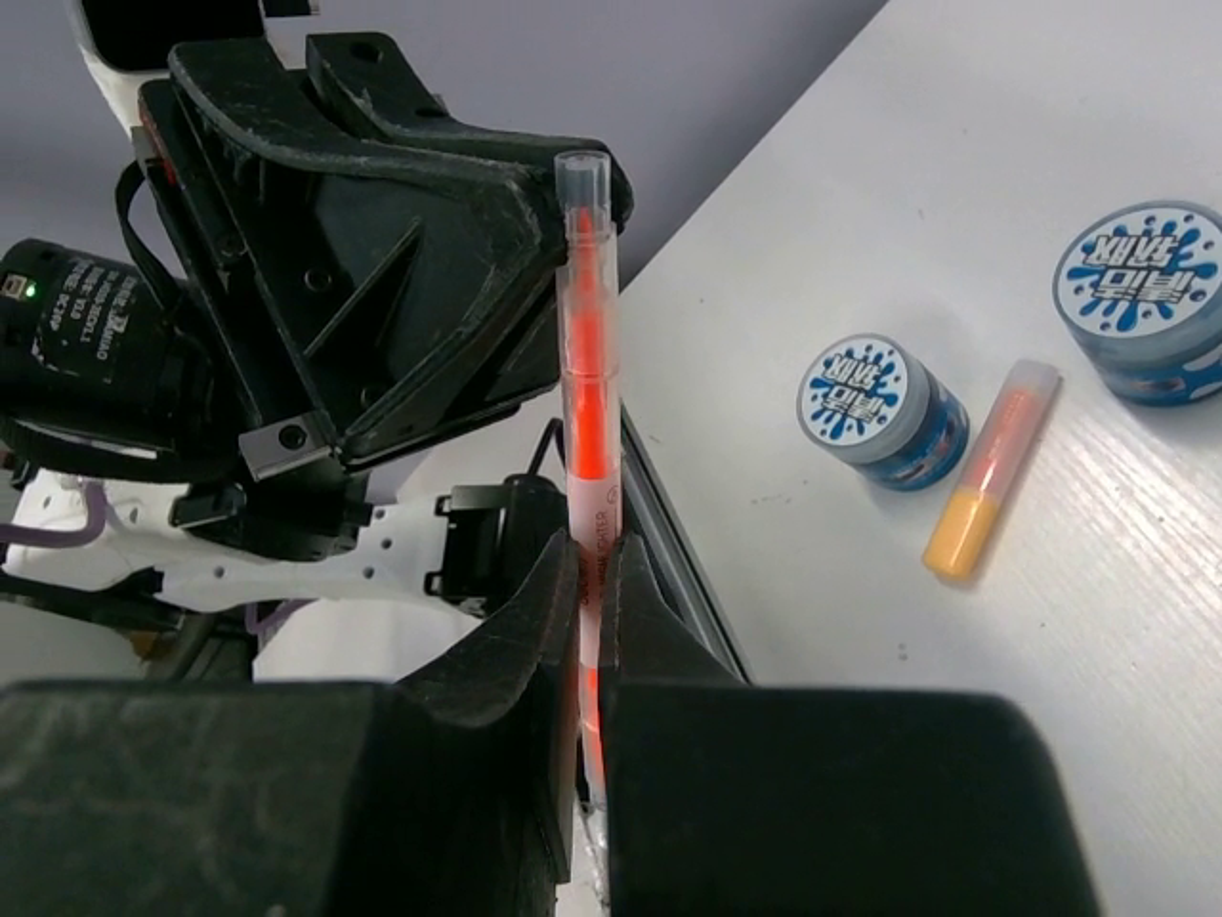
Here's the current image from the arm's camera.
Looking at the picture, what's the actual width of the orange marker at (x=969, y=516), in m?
0.022 meters
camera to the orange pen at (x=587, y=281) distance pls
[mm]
118 millimeters
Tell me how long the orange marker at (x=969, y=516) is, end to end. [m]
0.117 meters
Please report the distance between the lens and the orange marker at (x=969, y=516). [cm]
36.5 centimeters
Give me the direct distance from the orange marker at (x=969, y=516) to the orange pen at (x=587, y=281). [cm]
30.7 centimeters
